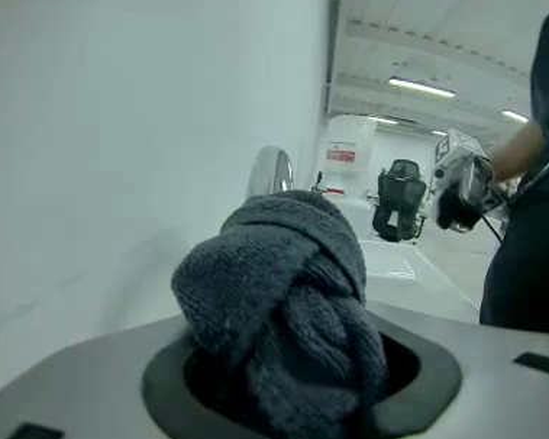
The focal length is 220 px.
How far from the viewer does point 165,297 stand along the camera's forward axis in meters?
0.21

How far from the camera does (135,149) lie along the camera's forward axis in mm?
145

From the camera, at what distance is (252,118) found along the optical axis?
0.38 meters

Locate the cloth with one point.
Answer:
(290, 309)

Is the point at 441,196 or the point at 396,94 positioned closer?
the point at 441,196

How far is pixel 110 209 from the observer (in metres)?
0.14

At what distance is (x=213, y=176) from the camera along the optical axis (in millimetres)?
283

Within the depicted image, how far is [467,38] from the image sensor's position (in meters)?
1.53

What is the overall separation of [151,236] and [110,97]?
11.7cm

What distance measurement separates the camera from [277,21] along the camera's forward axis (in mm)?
363

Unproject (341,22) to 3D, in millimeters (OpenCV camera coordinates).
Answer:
(734, -2282, 1861)

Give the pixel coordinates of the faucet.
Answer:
[270,173]

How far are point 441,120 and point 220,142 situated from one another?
6.12 meters

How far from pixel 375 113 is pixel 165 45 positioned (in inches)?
241.85

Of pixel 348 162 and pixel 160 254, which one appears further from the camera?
pixel 348 162

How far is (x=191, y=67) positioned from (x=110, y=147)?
11.5 cm

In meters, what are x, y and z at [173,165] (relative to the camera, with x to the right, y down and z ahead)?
(-0.097, -0.049, 0.195)

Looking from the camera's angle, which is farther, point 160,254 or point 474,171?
point 474,171

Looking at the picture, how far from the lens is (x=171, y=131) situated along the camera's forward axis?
18.0cm
